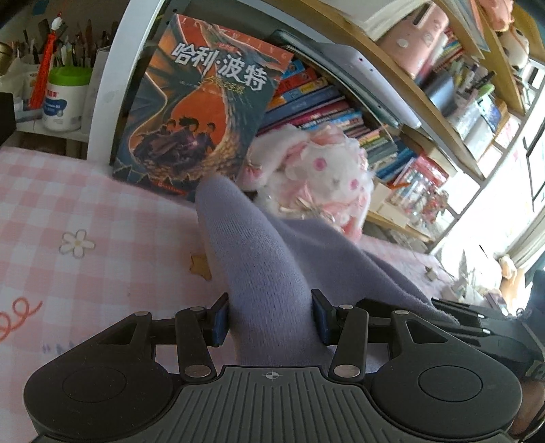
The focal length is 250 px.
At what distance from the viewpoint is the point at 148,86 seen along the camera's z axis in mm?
245

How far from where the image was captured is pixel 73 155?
282 mm

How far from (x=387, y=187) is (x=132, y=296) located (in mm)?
560

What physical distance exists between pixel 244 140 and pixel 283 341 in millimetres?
255

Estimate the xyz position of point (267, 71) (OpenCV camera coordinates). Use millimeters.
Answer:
(-7, -201, 266)

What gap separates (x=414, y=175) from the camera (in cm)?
59.6

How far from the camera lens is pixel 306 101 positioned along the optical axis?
40.9 cm

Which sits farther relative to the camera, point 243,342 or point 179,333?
point 243,342

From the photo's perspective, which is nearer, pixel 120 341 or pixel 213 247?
pixel 120 341

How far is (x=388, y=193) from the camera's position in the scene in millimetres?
563

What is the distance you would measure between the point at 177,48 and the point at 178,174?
0.166m

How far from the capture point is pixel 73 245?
0.192 meters

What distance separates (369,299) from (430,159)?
2.028 feet

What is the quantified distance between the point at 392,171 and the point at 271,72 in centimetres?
42.8

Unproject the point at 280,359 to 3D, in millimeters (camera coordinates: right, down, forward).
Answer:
(3, 57, 107)

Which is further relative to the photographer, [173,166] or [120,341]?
[173,166]

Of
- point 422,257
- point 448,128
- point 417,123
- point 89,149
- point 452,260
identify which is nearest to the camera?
point 89,149

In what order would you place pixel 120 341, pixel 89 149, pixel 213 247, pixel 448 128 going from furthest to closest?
pixel 448 128, pixel 89 149, pixel 213 247, pixel 120 341

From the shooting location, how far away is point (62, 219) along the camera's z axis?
20.1 cm

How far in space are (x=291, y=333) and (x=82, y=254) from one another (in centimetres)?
20.8

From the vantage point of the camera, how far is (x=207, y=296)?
24.0cm

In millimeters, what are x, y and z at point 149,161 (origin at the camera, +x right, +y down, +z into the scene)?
(-157, -93, 288)

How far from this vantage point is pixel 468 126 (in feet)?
1.376
